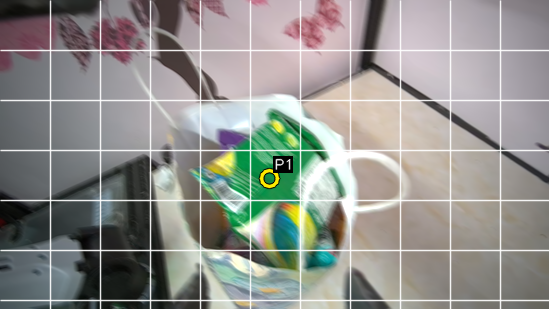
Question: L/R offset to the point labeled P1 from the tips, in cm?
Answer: Roughly 0.3 cm left for the point labeled P1.

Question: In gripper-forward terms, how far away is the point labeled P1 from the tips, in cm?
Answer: Around 14.0 cm forward.

